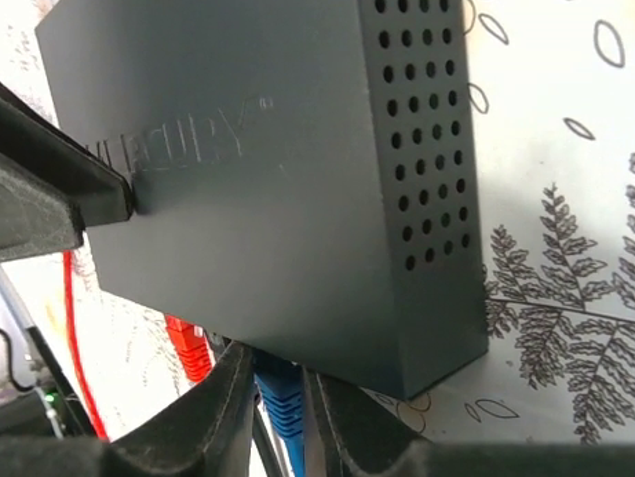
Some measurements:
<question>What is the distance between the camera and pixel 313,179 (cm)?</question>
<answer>approximately 9.5 cm</answer>
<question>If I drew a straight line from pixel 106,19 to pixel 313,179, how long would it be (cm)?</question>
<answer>approximately 8.7 cm</answer>
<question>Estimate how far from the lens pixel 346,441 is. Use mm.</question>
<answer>approximately 75 mm</answer>
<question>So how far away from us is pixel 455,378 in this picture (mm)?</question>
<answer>approximately 115 mm</answer>
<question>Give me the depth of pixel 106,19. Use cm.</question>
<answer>approximately 14.3 cm</answer>
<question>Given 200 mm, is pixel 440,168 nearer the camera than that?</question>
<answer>yes</answer>
